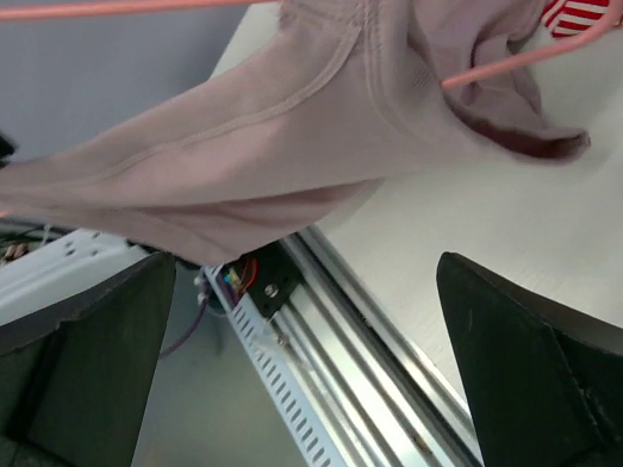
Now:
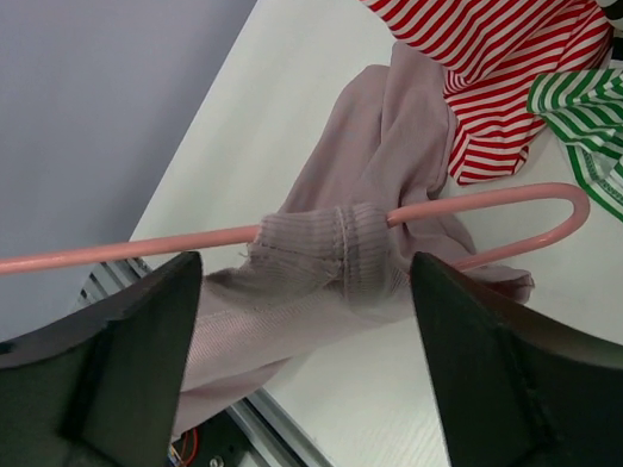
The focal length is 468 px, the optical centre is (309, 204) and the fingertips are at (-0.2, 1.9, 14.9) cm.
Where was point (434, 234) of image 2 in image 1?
[501, 87]
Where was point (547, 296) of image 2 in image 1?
[605, 162]
